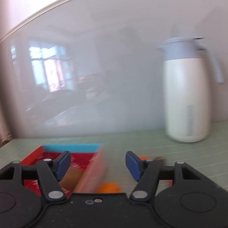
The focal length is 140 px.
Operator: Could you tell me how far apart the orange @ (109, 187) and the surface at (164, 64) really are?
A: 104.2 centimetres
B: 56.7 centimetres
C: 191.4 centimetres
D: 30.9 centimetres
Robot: D
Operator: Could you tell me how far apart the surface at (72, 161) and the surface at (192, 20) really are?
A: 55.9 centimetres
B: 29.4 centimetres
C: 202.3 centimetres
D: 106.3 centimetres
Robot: A
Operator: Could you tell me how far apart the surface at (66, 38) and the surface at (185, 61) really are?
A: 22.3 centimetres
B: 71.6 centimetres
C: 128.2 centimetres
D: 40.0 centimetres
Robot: D
